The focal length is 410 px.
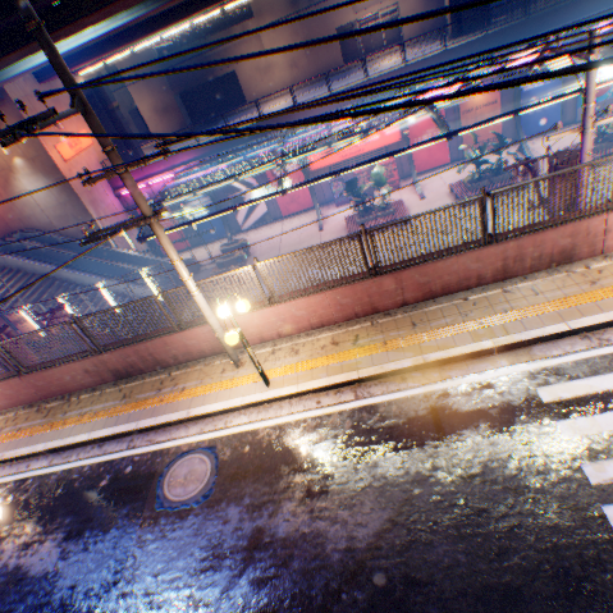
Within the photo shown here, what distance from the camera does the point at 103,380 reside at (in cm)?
1146

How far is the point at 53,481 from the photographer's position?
9383 mm

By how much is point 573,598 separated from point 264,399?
6153 mm

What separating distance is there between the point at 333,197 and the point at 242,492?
26.6 m

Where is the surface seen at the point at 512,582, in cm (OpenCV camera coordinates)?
(268, 361, 511)

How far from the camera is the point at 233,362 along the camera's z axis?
10.1 metres

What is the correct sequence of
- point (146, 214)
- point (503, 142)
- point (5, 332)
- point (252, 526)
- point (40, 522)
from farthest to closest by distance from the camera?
point (503, 142) > point (5, 332) > point (40, 522) > point (146, 214) > point (252, 526)

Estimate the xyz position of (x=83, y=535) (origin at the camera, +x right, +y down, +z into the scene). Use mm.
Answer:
(-4472, 4614, 7863)

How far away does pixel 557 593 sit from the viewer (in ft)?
16.0

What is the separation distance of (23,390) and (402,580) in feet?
37.8

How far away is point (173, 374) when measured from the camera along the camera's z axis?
10.9 meters

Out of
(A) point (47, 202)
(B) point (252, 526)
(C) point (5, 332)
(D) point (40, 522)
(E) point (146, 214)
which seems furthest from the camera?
(A) point (47, 202)

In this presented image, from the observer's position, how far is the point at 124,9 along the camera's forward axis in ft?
42.1

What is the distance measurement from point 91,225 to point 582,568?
32.1 feet

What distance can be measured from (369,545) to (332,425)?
2.45 meters

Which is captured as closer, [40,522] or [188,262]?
[40,522]

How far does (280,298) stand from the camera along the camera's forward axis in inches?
401

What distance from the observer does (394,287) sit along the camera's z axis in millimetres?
9650

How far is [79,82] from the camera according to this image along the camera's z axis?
107 ft

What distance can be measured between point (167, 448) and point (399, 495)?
5.34 metres

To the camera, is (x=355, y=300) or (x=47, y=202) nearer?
(x=355, y=300)

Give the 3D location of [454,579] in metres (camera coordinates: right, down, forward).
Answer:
(2.02, 3.72, 5.34)

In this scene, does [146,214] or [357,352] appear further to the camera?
[357,352]
